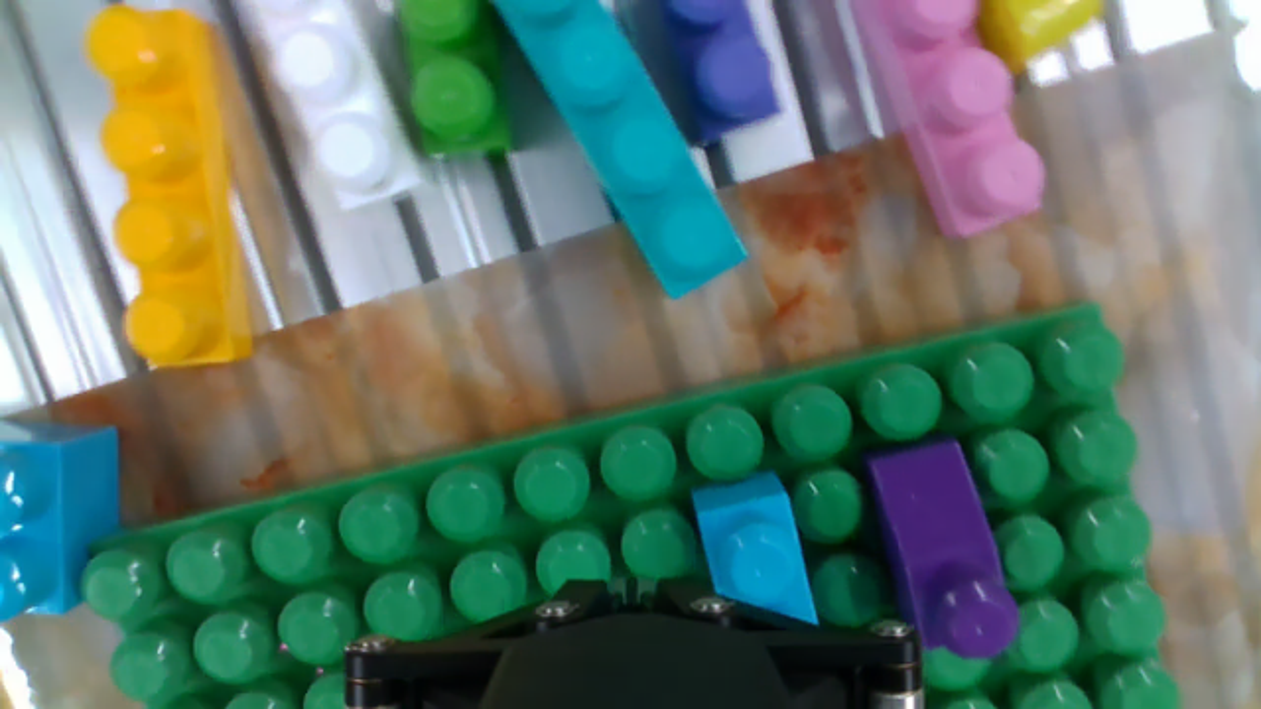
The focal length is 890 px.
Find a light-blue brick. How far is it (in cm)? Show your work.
Pixel: (60, 459)
Edge pixels: (59, 426), (59, 613)
Apparent span = 613 - 426 = 187 px
True span ~ 6.8 cm
Depth = focal length * true span / apparent span = 890 * 6.8 / 187 = 32.4 cm
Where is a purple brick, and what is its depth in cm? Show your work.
Pixel: (956, 601)
Edge pixels: (905, 451), (975, 656)
Apparent span = sqrt((975 - 905)**2 + (656 - 451)**2) = 217 px
True span ~ 7.0 cm
Depth = focal length * true span / apparent span = 890 * 7.0 / 217 = 28.7 cm
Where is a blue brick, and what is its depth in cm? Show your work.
Pixel: (572, 40)
Edge pixels: (585, 150), (661, 105)
Apparent span = sqrt((661 - 585)**2 + (150 - 105)**2) = 88 px
True span ~ 2.9 cm
Depth = focal length * true span / apparent span = 890 * 2.9 / 88 = 29.3 cm
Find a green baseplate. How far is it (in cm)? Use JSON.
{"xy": [404, 552], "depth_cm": 33.1}
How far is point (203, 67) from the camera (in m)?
0.328
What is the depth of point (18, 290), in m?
0.347
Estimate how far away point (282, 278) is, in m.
0.349
